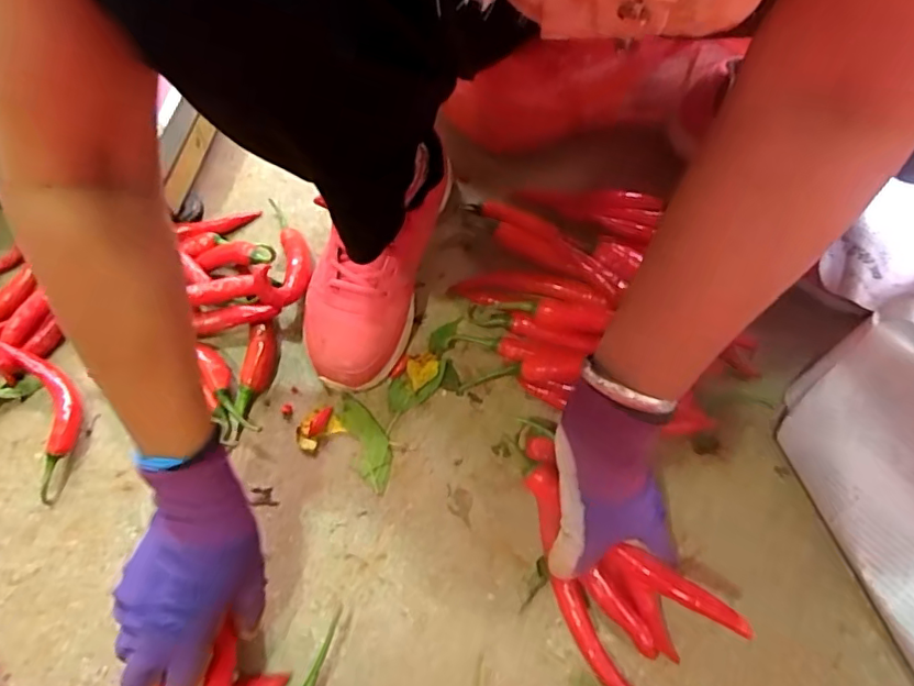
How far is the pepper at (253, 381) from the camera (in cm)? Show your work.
Edge pixels: (274, 318), (229, 441)
Real size ~ 10.6 cm
Size in pixels = sqrt((274 - 229)**2 + (441 - 318)**2) = 131 px
Focal length ~ 610 px
Distance from the camera = focal length * real size / size in pixels = 610 * 10.6 / 131 = 49.4 cm
